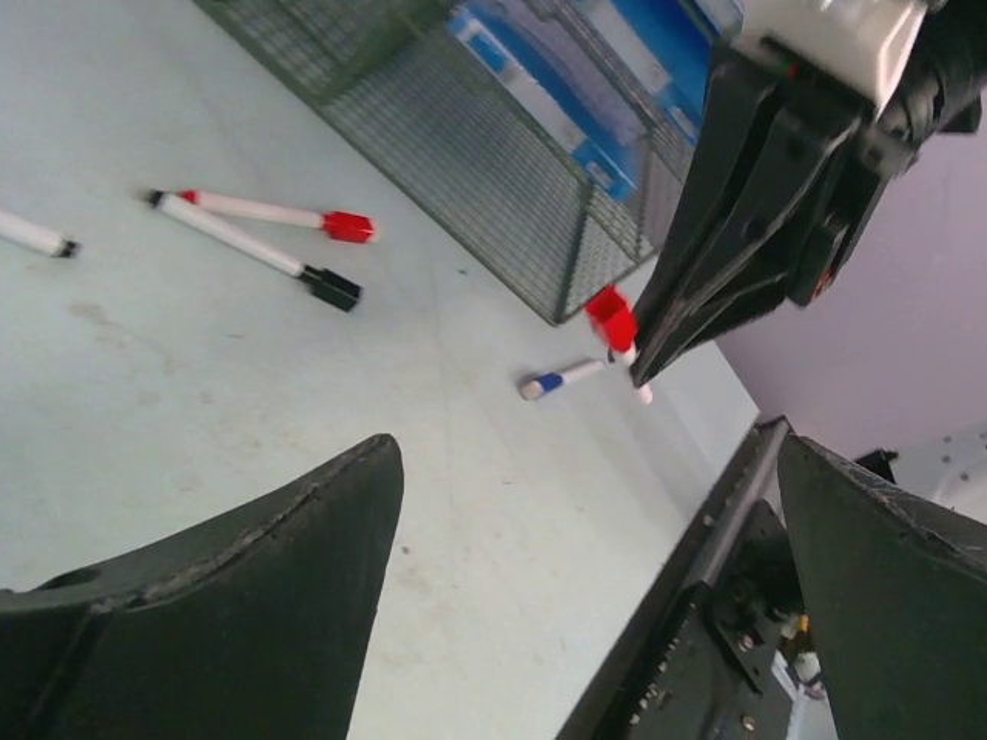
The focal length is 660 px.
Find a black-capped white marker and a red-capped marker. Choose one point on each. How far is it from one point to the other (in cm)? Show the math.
Black-capped white marker: pixel (333, 289), depth ≈ 34.8 cm
Red-capped marker: pixel (347, 227), depth ≈ 38.0 cm
Difference across the image ≈ 4.0 cm
Depth difference = 38.0 - 34.8 = 3.2 cm
Total distance = sqrt(difference across the image^2 + depth difference^2) = sqrt(4.0^2 + 3.2^2) = 5.1 cm
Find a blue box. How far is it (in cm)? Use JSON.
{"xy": [569, 119], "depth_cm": 44.5}
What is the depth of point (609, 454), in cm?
49.0
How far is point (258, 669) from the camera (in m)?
0.086
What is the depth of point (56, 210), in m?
0.267
